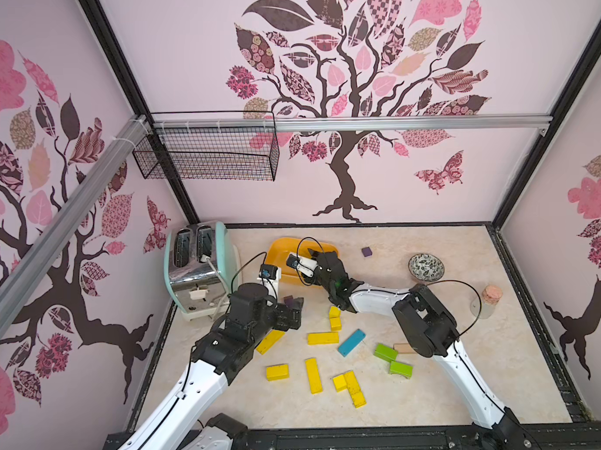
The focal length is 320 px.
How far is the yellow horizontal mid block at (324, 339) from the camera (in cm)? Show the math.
True size ≈ 9.6 cm
Edge pixels: (307, 339), (340, 339)
Size in the image = 340 − 307 = 33 px
Depth = focal length × true size ÷ size in the image = 320 × 9.6 ÷ 33 = 93.1 cm
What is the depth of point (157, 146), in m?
0.95
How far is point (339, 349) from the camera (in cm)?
90.4
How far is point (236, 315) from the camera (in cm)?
56.6
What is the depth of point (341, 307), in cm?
82.6
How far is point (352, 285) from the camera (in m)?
0.85
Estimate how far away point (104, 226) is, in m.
0.77
